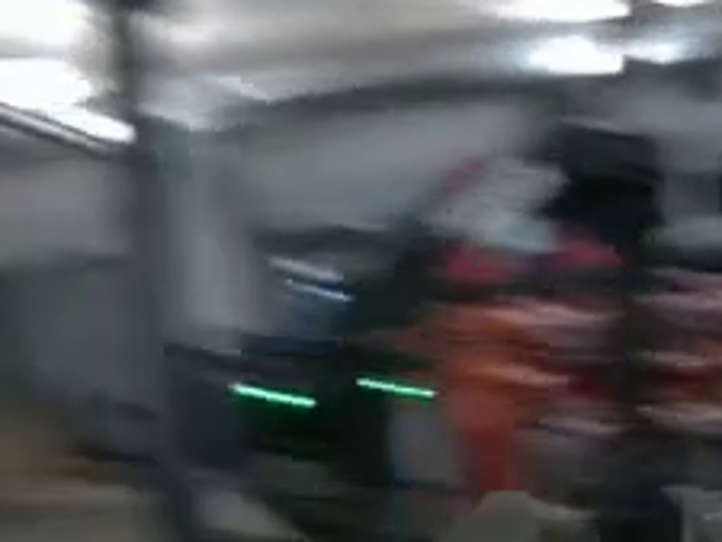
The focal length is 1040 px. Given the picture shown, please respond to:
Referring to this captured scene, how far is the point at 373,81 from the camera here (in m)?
4.88

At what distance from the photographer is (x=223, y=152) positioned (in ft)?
16.50

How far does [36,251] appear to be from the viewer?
5020mm

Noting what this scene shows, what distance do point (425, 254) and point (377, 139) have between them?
13.984 ft

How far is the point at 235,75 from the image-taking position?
4922mm

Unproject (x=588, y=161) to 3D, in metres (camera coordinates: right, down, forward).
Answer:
(0.169, -0.080, 0.760)

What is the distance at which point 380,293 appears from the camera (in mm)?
655

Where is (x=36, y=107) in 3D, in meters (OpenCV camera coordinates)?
(-1.393, -0.704, 4.861)

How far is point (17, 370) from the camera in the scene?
499.0 cm

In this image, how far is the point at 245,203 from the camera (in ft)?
16.37

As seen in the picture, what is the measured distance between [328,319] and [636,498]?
0.28 m

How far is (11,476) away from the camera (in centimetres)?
489.1

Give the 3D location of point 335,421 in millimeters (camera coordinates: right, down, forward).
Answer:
(-14, 95, 655)

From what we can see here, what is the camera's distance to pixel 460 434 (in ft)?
8.47
